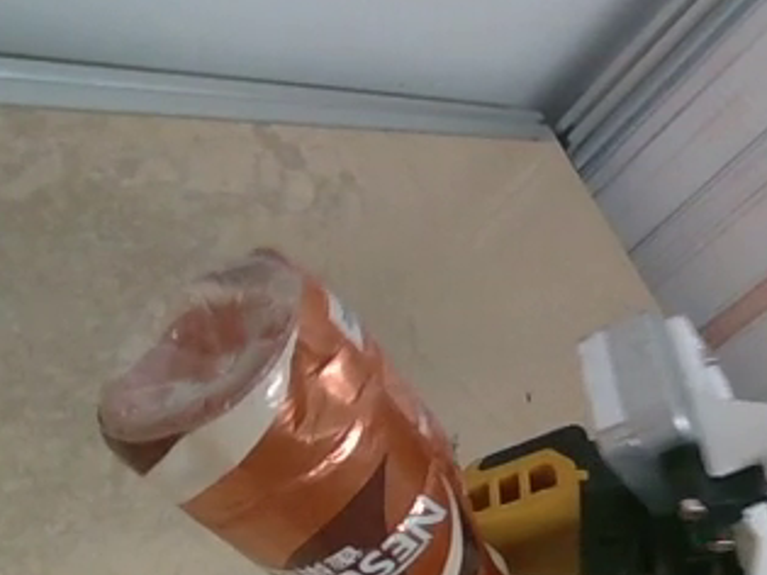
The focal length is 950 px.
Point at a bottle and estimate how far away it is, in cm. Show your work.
Location: (271, 417)
Opposite edges: (257, 562), (403, 382)
Size in the image = √((403 − 257)² + (562 − 382)²) = 232 px
Real size ≈ 5.3 cm
Depth = focal length × real size ÷ size in the image = 950 × 5.3 ÷ 232 = 21.7 cm
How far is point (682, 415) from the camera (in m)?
0.232
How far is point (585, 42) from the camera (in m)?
0.974
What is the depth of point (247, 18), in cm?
72.6
